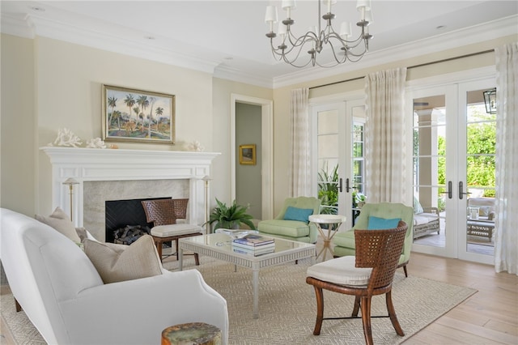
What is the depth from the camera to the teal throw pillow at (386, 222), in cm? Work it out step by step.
Edges: (367, 221), (400, 221)
Real size parallel to the image plane ≈ 36.6 cm
Size in the image = 400 - 367 = 33 px
Focal length ≈ 360 px
Depth = focal length · real size / size in the image = 360 · 36.6 / 33 = 399.3 cm
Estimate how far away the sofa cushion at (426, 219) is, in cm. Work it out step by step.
Edges: (413, 220), (438, 217)
Real size parallel to the image plane ≈ 36.2 cm
Size in the image = √((438 - 413)² + (220 - 217)²) = 25 px
Depth = focal length · real size / size in the image = 360 · 36.2 / 25 = 521.3 cm
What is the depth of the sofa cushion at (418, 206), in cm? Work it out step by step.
Edges: (415, 196), (417, 214)
Real size parallel to the image plane ≈ 25.8 cm
Size in the image = √((417 - 415)² + (214 - 196)²) = 18 px
Depth = focal length · real size / size in the image = 360 · 25.8 / 18 = 516.0 cm
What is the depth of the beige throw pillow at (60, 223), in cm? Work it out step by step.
Edges: (35, 215), (80, 243)
Real size parallel to the image plane ≈ 41.8 cm
Size in the image = √((80 - 35)² + (243 - 215)²) = 53 px
Depth = focal length · real size / size in the image = 360 · 41.8 / 53 = 283.9 cm
